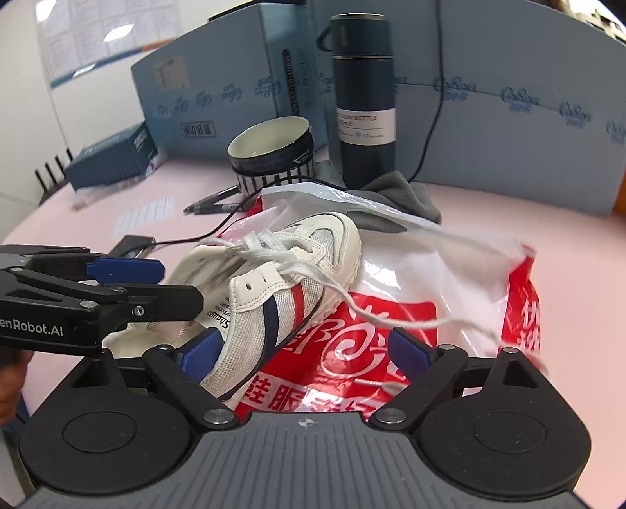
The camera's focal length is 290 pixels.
> The point at (380, 258) vs the point at (118, 251): is the first one farther from the camera?
No.
> The point at (425, 150) vs the point at (377, 203): is the first one farther from the camera?
Yes.
> The point at (316, 159) vs the point at (256, 227): is the first one farther from the camera?
Yes.
